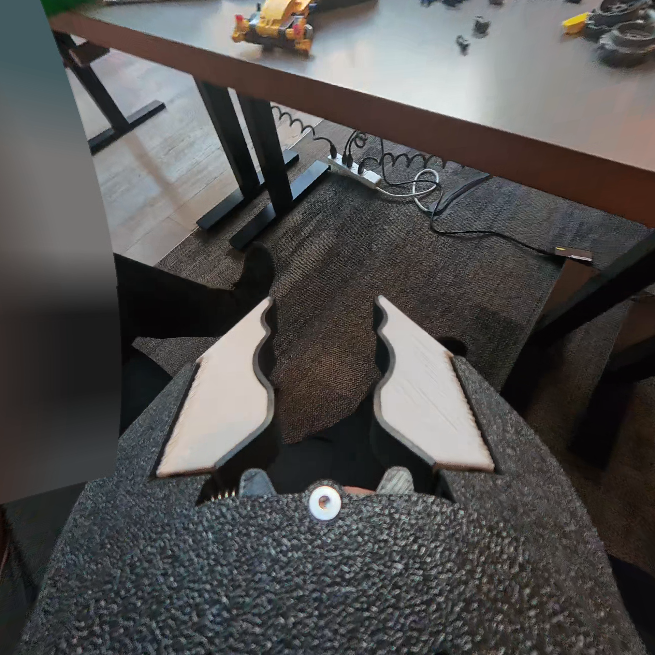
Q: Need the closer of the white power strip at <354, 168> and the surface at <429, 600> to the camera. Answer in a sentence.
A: Between the white power strip at <354, 168> and the surface at <429, 600>, the one more in the foreground is the surface at <429, 600>.
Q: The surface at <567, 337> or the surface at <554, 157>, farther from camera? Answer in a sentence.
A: Comparing how far the surface at <567, 337> and the surface at <554, 157> are from the camera, the farther is the surface at <567, 337>.
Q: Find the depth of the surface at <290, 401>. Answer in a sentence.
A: The distance from the camera to the surface at <290, 401> is 80.8 centimeters.
